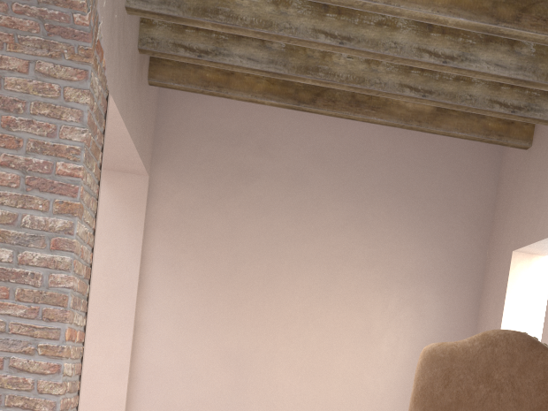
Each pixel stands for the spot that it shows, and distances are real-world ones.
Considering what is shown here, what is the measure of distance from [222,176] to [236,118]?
16.2 inches

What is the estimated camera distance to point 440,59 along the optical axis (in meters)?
4.53

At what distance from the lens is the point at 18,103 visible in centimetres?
374

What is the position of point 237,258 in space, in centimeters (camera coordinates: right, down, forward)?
(-27, 38, 601)

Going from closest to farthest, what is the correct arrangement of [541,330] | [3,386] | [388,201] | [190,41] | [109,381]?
[3,386] → [190,41] → [109,381] → [388,201] → [541,330]

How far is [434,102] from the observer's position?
5.09 meters

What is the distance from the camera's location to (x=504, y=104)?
200 inches

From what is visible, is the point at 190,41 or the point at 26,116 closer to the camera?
the point at 26,116

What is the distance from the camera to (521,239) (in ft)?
17.8

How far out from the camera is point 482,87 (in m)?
5.08

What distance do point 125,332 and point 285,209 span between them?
1457 millimetres

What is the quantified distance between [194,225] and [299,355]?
1192 millimetres

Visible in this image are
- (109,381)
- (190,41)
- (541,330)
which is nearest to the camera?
(190,41)

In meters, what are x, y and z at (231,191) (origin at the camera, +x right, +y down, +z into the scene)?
(-0.31, -0.09, 6.10)

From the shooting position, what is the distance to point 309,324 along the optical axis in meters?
5.95

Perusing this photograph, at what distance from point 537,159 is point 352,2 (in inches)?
80.0

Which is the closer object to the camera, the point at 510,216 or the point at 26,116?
the point at 26,116

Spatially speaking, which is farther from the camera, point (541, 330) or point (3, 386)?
point (541, 330)

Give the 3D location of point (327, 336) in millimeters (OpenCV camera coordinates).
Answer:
(390, 933, 5946)

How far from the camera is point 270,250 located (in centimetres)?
603

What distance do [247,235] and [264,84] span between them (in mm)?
1068

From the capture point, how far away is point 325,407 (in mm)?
5850

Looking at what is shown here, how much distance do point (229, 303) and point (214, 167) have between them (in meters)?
0.96
